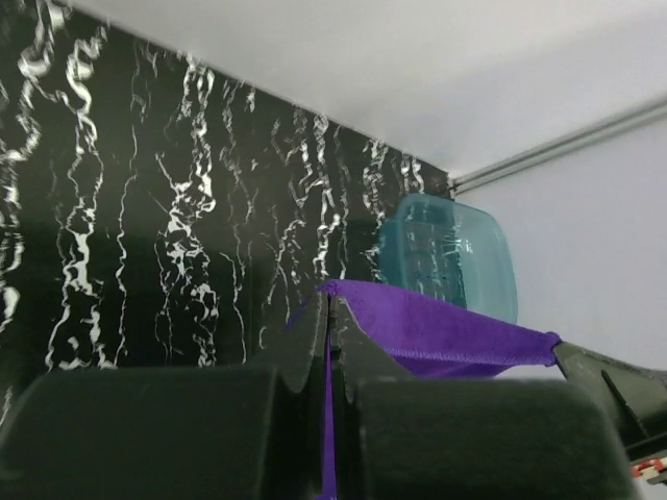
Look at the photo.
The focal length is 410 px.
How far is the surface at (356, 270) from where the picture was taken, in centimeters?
66.4cm from the camera.

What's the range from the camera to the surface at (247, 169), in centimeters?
Looks like 56.5cm.

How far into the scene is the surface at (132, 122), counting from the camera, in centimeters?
47.2cm, roughly.

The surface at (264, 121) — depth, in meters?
Approximately 0.604m.

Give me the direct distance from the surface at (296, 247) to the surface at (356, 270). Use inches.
About 4.8in, straight-line.

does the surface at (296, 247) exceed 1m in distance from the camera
no

